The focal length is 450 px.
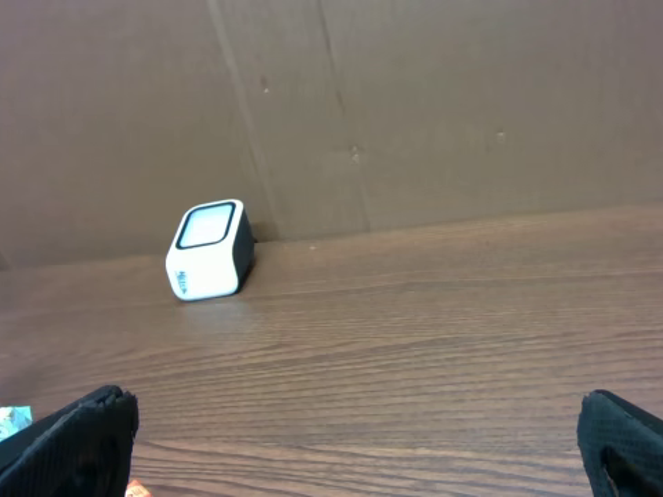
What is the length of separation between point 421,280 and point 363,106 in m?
0.246

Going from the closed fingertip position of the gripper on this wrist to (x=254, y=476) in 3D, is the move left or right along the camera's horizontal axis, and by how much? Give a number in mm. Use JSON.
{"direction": "left", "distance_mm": 60}

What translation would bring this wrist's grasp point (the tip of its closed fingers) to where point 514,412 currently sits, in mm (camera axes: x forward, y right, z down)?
(215, 123, 82)

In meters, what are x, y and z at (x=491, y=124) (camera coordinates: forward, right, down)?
(0.549, 0.202, -0.156)

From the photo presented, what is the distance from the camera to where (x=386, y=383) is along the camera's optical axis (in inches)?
14.50

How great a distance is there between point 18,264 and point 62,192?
0.807ft

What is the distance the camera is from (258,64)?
0.598 m

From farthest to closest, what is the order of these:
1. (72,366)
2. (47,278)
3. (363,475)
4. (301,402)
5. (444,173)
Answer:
1. (47,278)
2. (444,173)
3. (72,366)
4. (301,402)
5. (363,475)

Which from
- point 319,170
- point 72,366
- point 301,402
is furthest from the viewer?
point 319,170

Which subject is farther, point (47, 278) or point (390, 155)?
point (47, 278)

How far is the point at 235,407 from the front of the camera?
0.389m

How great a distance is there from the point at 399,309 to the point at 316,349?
95mm

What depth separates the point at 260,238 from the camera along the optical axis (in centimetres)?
73.3

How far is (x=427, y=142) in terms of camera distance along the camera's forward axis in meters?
0.584

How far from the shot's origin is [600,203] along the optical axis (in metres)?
0.555

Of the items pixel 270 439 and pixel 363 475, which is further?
pixel 270 439

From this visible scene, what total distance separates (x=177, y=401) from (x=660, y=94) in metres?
0.608

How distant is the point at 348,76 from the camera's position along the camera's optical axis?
22.55 inches

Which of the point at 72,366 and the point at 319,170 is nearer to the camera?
the point at 72,366

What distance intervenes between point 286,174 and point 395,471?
465mm

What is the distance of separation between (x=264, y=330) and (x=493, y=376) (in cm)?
24.4

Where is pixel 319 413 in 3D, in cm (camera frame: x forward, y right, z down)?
(35.7, -0.9, 13.1)

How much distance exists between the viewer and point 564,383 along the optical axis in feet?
1.050

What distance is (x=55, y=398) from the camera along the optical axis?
467 mm

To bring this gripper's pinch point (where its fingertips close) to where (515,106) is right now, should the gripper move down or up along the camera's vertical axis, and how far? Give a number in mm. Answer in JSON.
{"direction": "up", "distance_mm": 208}

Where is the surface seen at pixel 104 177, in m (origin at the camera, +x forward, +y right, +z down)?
(0.768, -0.374, -0.118)

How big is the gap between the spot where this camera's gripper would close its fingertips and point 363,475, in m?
0.234
